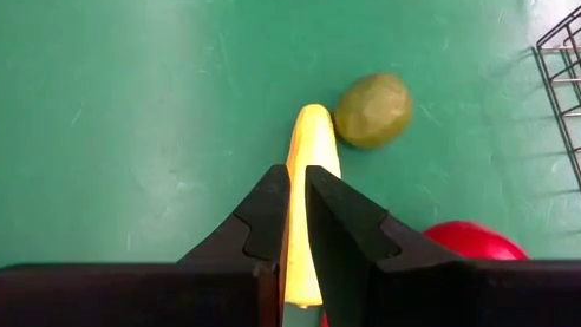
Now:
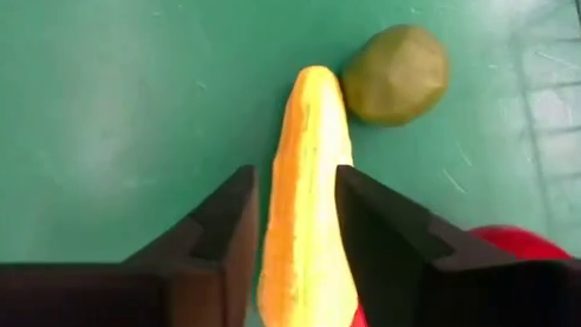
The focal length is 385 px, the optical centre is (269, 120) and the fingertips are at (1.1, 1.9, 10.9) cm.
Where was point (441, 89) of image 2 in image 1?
[404, 117]
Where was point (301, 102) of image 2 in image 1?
[301, 129]
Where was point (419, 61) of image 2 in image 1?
[385, 98]
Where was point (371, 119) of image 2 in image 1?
[354, 141]
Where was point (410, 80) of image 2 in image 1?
[379, 111]
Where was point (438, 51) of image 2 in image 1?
[401, 90]
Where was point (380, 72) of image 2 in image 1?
[356, 106]
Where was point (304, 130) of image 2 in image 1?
[301, 150]
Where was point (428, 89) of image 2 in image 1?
[393, 117]
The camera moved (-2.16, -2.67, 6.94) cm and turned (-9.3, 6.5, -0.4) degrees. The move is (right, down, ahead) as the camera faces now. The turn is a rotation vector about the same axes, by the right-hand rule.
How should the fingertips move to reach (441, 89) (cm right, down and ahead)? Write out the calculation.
In image 1: (404, 117)
Lens distortion: small
Without the rotation = (404, 117) rotated by (9.3, -6.5, 0.4) degrees = (358, 56)
Shift in x = 358 − 441 = -83 px
Pixels from centre = 358 − 269 = 89 px
Depth = (focal length × move right − pixels from centre × move ahead) / shift = (385 × (-2.16) − 89 × 6.94) / (-83) = (-831.6 − 617.66) / (-83) = -1449.26 / (-83) = 17.5 cm
Right of the camera = (x − centre x) × depth / focal length = (441 − 269) × 17.5 / 385 = 7.8 cm
Down from the camera = (y − centre y) × depth / focal length = (89 − 120) × 17.5 / 385 = -1.4 cm
Offset = (right, down, depth) − fingertips = (7.8, -1.4, 17.5) − (1.1, 1.9, 10.9) = (6.7, -3.3, 6.6) cm
If I closed now, would that point be between the fingertips? no
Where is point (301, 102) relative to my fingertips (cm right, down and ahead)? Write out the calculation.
In image 1: (301, 129)
Lens distortion: small
Without the rotation = (301, 129) rotated by (9.3, -6.5, 0.4) degrees = (257, 66)
Shift in x = 257 − 301 = -44 px
Pixels from centre = 257 − 269 = -12 px
Depth = (focal length × move right − pixels from centre × move ahead) / shift = (385 × (-2.16) − (-12) × 6.94) / (-44) = (-831.6 − (-83.28)) / (-44) = -748.32 / (-44) = 17.0 cm
Right of the camera = (x − centre x) × depth / focal length = (301 − 269) × 17.0 / 385 = 1.4 cm
Down from the camera = (y − centre y) × depth / focal length = (102 − 120) × 17.0 / 385 = -0.8 cm
Offset = (right, down, depth) − fingertips = (1.4, -0.8, 17.0) − (1.1, 1.9, 10.9) = (0.3, -2.7, 6.1) cm
If I closed now, would that point be between the fingertips? no
